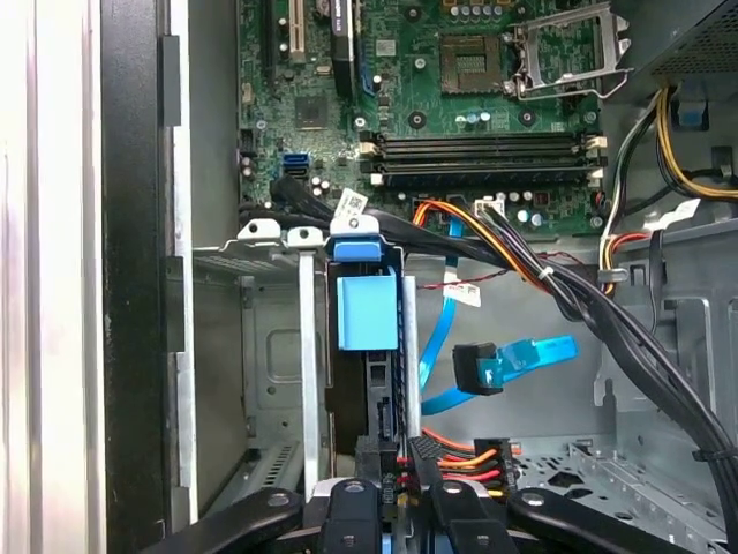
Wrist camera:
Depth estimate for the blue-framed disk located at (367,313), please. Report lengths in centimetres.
Around 16.2 cm

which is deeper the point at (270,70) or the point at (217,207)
The point at (270,70)

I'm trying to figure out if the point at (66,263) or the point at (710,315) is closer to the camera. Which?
The point at (710,315)

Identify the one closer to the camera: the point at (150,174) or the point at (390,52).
The point at (150,174)

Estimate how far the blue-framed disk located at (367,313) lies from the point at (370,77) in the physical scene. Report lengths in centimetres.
Around 20.5 cm

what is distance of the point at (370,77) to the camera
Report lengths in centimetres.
Around 30.5 cm

